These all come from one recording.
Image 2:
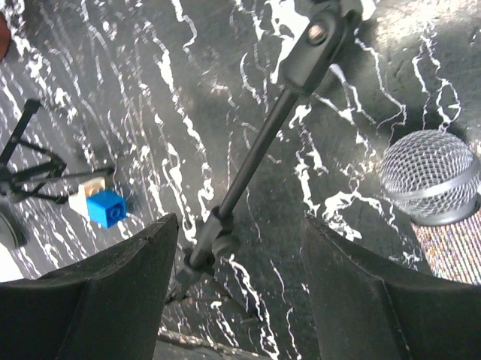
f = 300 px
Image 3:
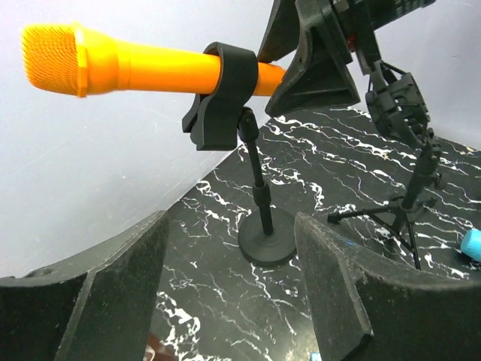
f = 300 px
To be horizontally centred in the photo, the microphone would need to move right.
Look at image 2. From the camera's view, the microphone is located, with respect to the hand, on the right.
